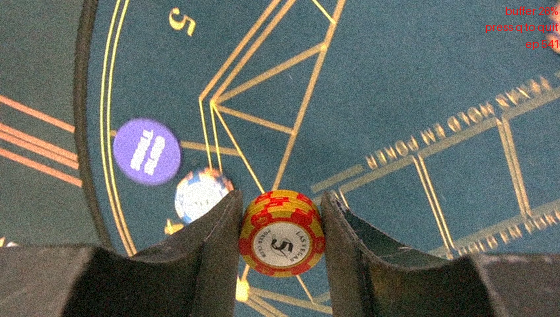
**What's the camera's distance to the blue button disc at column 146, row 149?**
The blue button disc at column 146, row 149 appears at a camera distance of 20.3 cm.

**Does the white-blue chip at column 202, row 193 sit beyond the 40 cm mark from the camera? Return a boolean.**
False

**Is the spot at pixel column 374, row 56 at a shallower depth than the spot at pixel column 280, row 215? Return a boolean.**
False

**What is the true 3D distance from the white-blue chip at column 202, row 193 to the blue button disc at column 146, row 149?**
A straight line from the white-blue chip at column 202, row 193 to the blue button disc at column 146, row 149 would be 5.1 cm long.

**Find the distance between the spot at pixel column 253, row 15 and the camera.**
Looking through the camera, the spot at pixel column 253, row 15 is about 17.8 cm away.

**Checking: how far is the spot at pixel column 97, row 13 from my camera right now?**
The range from the camera to the spot at pixel column 97, row 13 is 17.6 cm.

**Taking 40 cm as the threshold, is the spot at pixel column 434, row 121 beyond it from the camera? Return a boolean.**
False

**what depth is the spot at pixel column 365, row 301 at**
The estimated depth of the spot at pixel column 365, row 301 from the camera is 6.7 cm.

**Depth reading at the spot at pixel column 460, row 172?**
The range from the camera to the spot at pixel column 460, row 172 is 21.3 cm.

